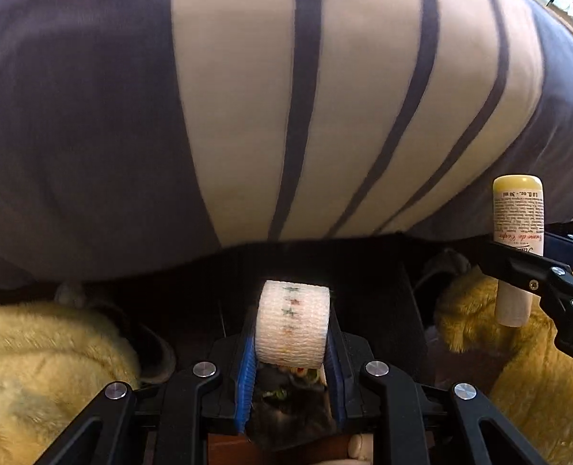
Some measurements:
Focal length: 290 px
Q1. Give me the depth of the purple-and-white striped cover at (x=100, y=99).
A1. ~8.6 centimetres.

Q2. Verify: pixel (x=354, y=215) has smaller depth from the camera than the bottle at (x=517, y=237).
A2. No.

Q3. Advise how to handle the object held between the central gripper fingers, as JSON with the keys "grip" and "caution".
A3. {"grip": "gentle, even pressure from both sides", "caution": "avoid squeezing hard, as it looks soft and could deform"}

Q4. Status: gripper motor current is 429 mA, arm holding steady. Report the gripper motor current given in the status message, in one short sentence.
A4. The gripper motor current is 429 mA.

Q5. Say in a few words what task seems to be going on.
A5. gripping a pale, rolled-looking item

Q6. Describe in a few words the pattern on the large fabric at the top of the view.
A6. dark and cream stripes

